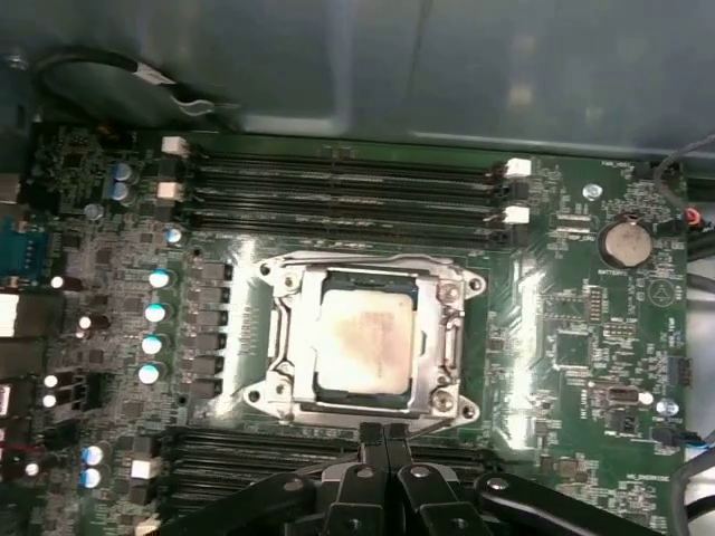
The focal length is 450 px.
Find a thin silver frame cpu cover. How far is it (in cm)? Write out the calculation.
Location: (293, 336)
Opposite edges: (355, 427), (366, 255)
Size in pixels = √((366 − 355)² + (427 − 255)²) = 172 px
Actual size ≈ 7.5 cm
Distance = focal length × actual size ÷ size in pixels = 450 × 7.5 ÷ 172 = 19.6 cm
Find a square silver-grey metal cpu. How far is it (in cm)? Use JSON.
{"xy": [363, 341], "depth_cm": 18.9}
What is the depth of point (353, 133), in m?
0.201
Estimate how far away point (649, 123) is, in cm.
17.2
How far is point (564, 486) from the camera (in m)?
0.191
